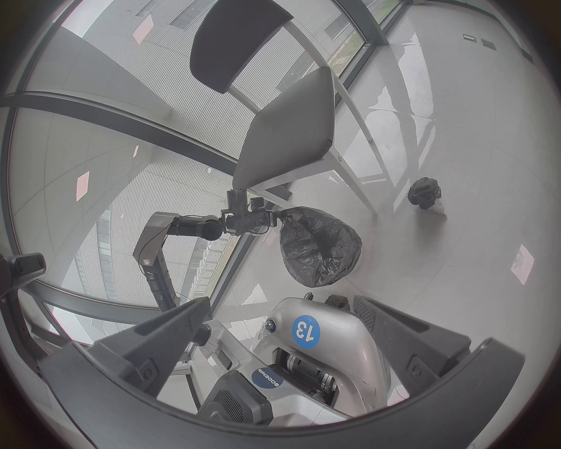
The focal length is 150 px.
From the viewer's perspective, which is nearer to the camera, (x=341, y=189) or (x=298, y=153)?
(x=298, y=153)

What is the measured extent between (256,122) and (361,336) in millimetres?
771

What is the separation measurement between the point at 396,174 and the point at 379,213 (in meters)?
0.178

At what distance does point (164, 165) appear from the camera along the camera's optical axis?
0.632 meters

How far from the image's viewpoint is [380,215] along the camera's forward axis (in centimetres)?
52.1

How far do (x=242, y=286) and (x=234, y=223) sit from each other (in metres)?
0.811

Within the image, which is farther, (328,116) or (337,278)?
(337,278)

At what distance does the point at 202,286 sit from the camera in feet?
3.890

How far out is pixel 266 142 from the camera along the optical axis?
1.291ft

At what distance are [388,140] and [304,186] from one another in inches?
19.68

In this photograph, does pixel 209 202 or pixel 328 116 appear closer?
pixel 328 116

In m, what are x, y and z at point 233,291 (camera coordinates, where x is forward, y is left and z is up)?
(1.143, 0.375, -0.545)

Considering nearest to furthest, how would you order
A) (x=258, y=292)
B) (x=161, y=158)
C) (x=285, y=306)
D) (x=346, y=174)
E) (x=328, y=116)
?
1. (x=328, y=116)
2. (x=346, y=174)
3. (x=285, y=306)
4. (x=161, y=158)
5. (x=258, y=292)

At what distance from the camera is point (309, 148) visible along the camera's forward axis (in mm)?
269

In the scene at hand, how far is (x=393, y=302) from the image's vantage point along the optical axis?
0.410 meters

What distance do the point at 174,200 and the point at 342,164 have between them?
2.838ft

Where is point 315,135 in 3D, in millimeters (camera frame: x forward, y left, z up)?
(263, -71, 175)

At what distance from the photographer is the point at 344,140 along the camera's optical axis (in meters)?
0.703

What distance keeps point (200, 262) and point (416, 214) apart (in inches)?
51.59

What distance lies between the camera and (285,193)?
0.893 metres

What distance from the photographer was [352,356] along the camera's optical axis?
27.8 centimetres

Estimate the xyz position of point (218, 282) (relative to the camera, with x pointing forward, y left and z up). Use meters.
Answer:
(1.198, 0.523, -0.491)

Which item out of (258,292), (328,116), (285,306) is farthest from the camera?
(258,292)
